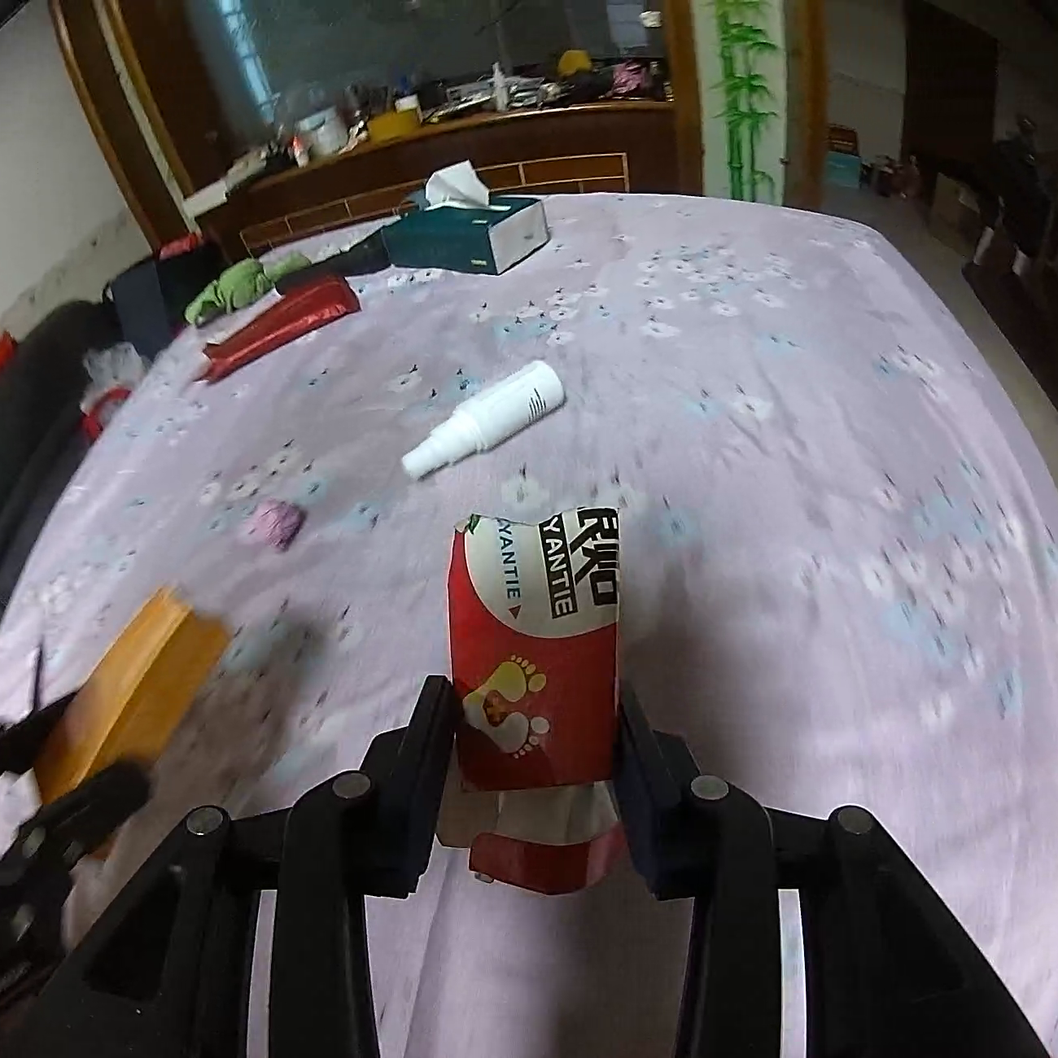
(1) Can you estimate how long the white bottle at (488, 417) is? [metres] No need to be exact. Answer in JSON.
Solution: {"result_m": 0.10}
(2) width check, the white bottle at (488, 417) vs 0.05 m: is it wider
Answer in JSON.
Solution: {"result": false}
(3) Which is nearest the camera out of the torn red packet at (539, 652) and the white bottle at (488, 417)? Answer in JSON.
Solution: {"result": "torn red packet"}
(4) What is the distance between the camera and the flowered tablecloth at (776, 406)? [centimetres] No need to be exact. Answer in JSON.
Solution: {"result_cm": 26}
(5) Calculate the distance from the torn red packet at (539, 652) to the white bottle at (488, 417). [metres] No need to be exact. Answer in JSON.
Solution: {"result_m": 0.18}
